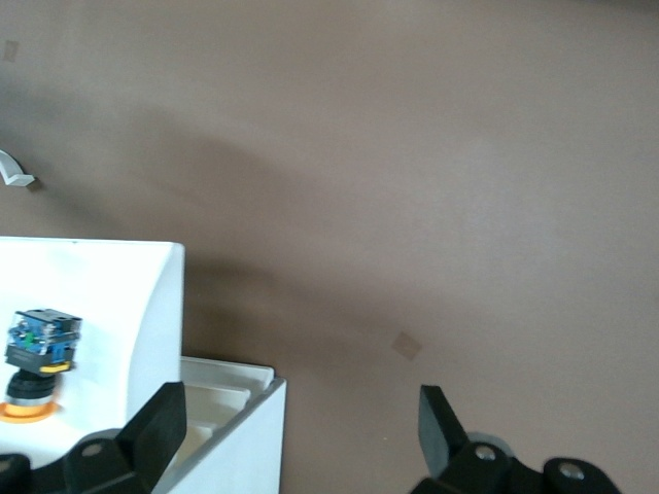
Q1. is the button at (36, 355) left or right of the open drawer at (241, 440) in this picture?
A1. left

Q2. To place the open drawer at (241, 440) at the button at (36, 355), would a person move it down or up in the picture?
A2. up

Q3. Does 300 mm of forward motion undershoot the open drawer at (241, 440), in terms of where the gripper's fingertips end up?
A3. No

